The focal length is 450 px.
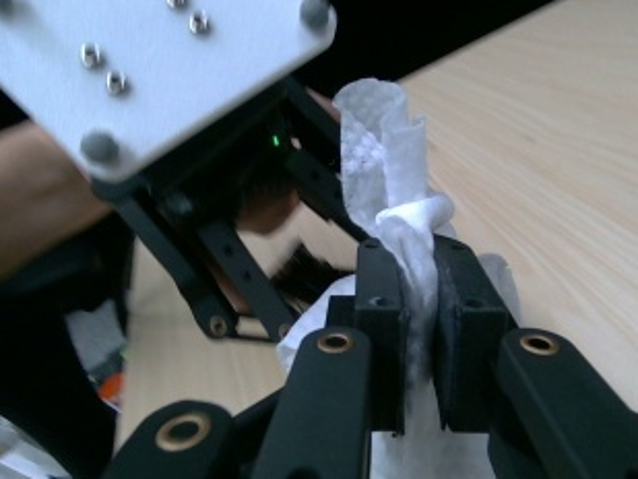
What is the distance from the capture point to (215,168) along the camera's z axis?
0.486 feet

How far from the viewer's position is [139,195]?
150mm

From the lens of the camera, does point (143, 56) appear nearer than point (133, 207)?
Yes

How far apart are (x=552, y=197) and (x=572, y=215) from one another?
0.023m

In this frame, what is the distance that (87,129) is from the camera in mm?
100

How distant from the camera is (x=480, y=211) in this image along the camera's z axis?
11.62 inches

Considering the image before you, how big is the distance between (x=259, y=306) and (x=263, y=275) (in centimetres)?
1.0

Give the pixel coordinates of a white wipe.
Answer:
[383,145]

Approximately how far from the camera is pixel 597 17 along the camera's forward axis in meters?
0.443

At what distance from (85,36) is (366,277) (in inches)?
3.16

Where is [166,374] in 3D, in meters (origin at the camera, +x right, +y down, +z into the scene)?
(-0.098, 0.088, 0.304)

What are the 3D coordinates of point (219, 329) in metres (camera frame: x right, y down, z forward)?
(-0.033, 0.030, 0.156)

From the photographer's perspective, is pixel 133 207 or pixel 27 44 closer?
pixel 27 44

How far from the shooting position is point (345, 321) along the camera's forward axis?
85mm

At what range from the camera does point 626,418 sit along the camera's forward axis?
1.93 inches

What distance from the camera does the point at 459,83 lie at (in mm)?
454

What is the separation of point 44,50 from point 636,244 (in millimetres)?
262

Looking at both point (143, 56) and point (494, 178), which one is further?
point (494, 178)
